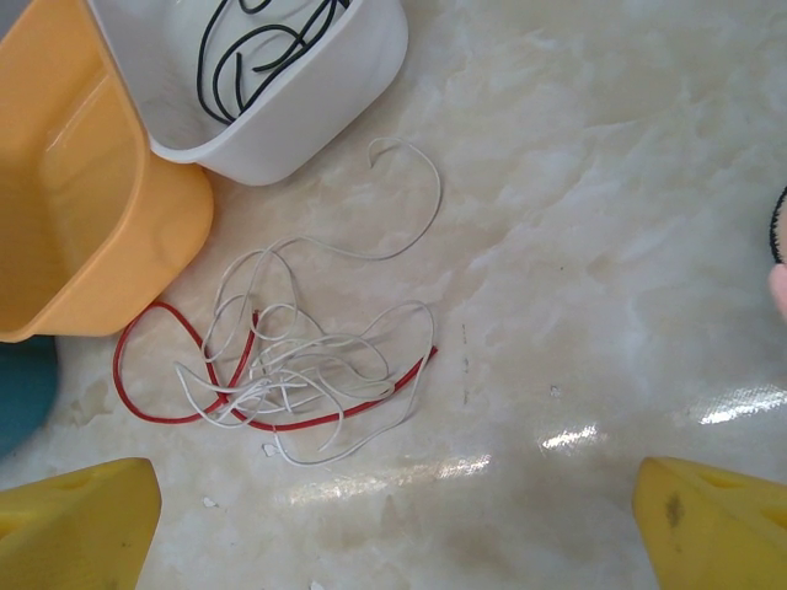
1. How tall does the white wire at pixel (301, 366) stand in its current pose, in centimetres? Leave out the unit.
3.1
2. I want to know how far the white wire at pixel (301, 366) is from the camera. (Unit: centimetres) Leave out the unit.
26.6
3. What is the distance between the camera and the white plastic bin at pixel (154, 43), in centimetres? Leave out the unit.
35.6
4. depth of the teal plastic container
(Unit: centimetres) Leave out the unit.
31.8
